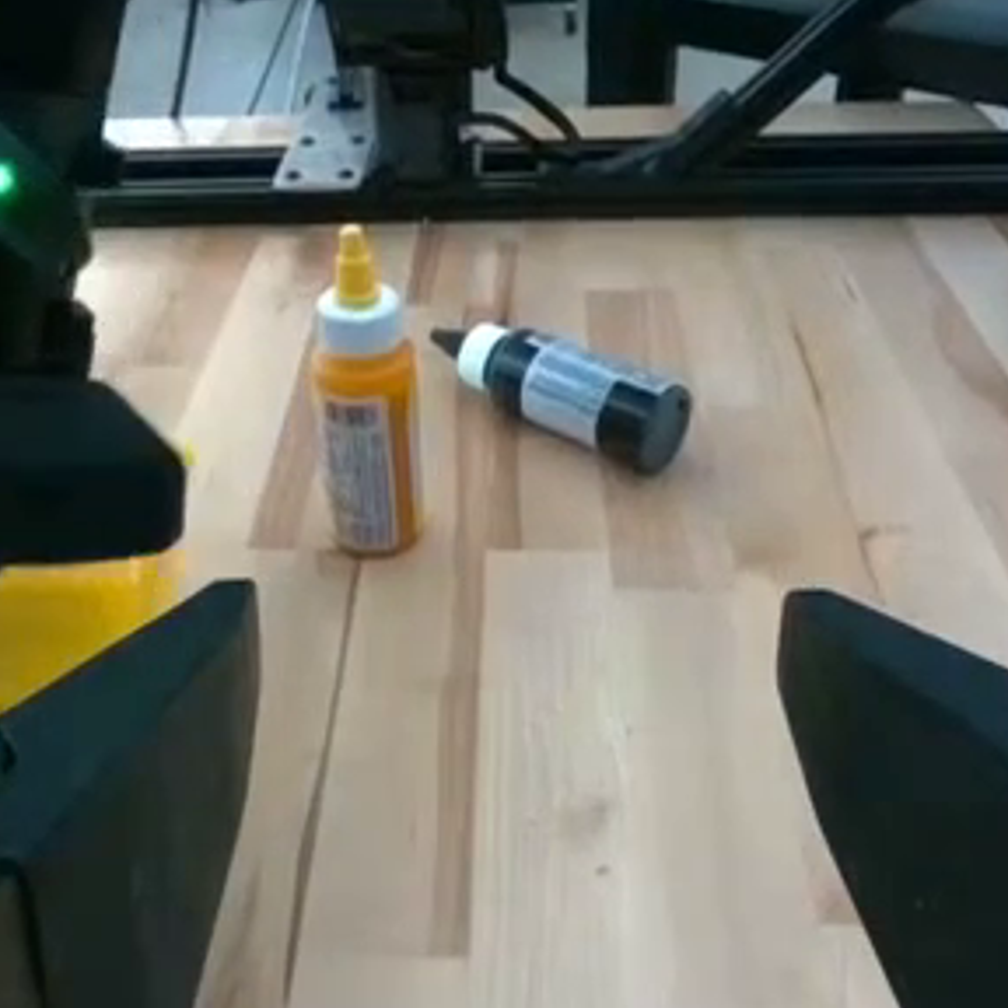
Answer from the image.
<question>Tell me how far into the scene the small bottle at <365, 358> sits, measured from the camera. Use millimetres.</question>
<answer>~363 millimetres</answer>
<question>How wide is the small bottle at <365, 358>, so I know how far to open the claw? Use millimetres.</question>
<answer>~32 millimetres</answer>
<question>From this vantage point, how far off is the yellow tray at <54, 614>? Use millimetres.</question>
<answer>~388 millimetres</answer>
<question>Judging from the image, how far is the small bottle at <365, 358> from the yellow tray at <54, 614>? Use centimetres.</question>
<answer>~14.0 centimetres</answer>
